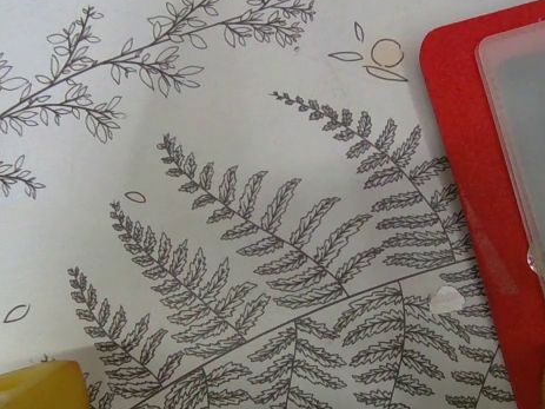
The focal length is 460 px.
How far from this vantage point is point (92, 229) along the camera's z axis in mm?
111

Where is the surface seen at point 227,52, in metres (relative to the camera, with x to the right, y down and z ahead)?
(-0.011, -0.037, 0.112)

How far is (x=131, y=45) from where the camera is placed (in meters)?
0.116

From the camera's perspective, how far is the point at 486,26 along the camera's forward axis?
0.325ft

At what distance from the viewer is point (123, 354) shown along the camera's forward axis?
0.106 meters

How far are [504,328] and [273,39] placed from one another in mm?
84

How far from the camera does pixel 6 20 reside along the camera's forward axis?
12.2cm

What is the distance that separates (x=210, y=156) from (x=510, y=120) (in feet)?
0.226

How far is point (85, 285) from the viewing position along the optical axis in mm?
109

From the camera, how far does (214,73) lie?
112 mm

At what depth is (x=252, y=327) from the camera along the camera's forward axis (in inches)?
4.03

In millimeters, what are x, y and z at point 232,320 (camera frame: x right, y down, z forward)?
(-9, 26, 103)

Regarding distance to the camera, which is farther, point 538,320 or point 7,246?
point 7,246

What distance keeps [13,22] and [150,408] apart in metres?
0.102

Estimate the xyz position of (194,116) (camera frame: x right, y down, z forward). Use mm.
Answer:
(-18, -21, 111)

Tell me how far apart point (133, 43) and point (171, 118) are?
0.073ft

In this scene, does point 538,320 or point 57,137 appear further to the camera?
point 57,137

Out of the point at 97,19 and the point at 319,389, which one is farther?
the point at 97,19

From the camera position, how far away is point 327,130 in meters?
0.106

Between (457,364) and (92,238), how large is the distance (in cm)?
8.7

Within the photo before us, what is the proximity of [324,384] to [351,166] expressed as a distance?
49 mm
